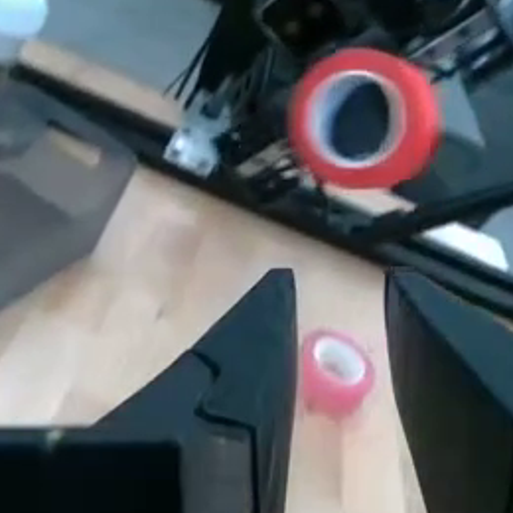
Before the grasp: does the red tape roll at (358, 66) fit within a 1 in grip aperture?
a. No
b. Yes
a

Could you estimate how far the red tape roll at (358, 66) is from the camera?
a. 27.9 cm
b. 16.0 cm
a

